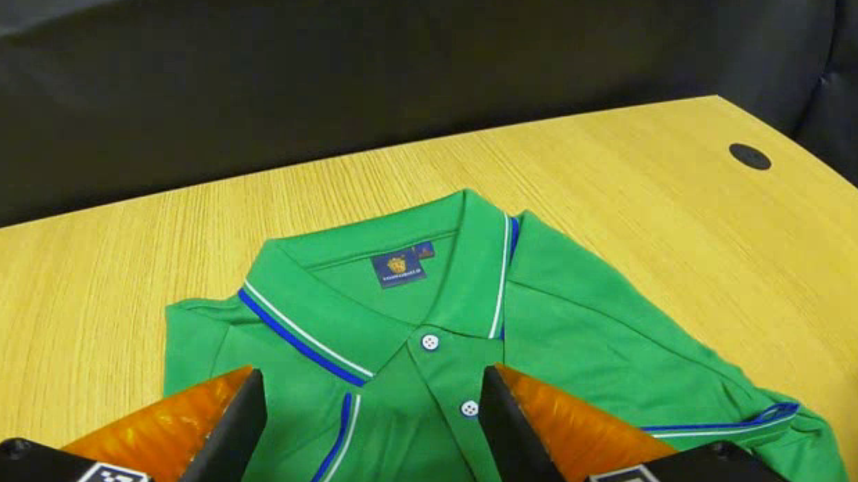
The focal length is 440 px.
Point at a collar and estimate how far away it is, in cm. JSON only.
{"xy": [345, 335], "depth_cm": 22.4}
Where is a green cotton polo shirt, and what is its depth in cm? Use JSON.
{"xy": [376, 414], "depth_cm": 18.8}
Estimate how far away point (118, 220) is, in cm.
31.5
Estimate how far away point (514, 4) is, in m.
0.30
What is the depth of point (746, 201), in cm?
27.4
